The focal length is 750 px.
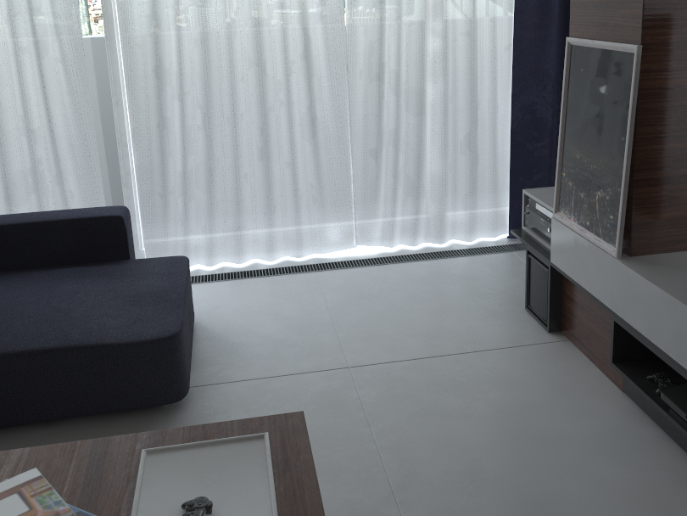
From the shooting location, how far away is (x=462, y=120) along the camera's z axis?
158 inches

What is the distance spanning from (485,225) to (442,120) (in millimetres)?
676

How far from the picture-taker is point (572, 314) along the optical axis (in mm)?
3009

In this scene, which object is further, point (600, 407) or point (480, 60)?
point (480, 60)

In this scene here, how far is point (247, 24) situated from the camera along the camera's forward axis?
12.0 feet

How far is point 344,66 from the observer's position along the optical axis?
3.79 meters

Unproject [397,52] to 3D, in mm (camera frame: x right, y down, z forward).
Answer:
(280, -1068, 3806)

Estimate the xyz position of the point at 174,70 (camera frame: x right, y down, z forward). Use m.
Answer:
(-0.85, -0.94, 3.70)

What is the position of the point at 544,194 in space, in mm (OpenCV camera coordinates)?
(882, -277, 3263)

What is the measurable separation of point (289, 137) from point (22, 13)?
1.42 meters

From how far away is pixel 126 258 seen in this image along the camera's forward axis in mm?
3340

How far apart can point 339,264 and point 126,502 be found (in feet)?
7.93

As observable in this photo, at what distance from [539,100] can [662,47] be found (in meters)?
1.73

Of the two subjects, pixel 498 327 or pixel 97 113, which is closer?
pixel 498 327

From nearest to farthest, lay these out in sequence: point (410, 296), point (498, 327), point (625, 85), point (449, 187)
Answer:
point (625, 85) < point (498, 327) < point (410, 296) < point (449, 187)

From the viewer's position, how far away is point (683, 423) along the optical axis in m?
2.25

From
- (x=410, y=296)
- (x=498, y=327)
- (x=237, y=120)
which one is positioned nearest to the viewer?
(x=498, y=327)

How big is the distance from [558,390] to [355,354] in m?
0.79

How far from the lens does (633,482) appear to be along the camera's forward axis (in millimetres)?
2222

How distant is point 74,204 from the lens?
12.6 feet

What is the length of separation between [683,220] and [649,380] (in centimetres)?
54

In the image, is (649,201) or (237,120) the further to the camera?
(237,120)

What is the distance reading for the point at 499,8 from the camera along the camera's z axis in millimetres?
3863
